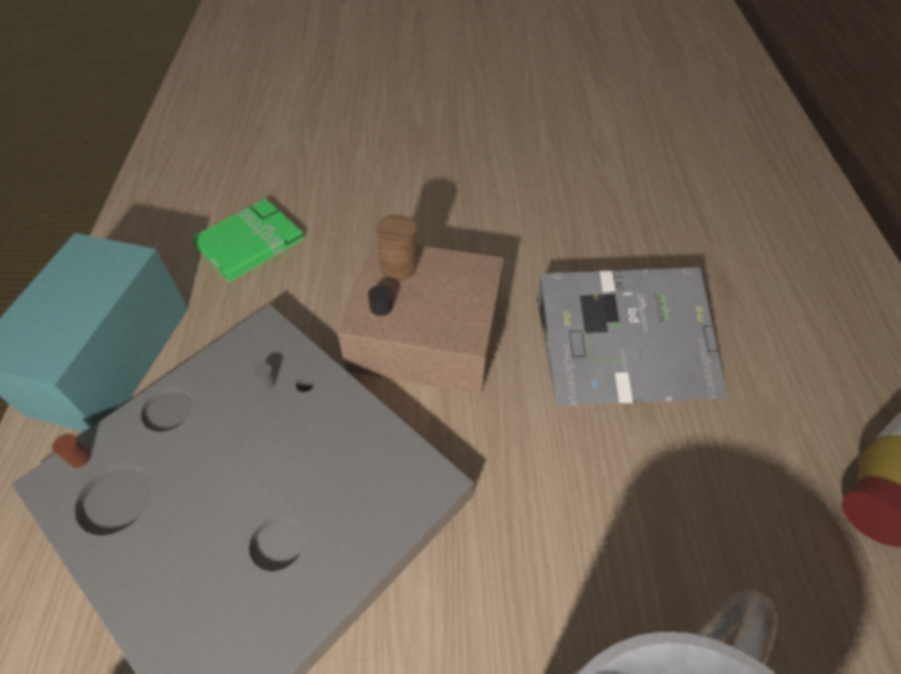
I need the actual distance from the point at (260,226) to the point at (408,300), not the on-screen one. about 14.1 centimetres
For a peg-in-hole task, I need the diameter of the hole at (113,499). about 3.5 centimetres
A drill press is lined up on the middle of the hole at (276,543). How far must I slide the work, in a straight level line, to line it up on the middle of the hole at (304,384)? about 8.5 centimetres
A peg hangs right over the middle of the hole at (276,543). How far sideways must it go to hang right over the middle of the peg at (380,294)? about 13.3 centimetres
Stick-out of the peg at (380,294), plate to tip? about 1.1 centimetres
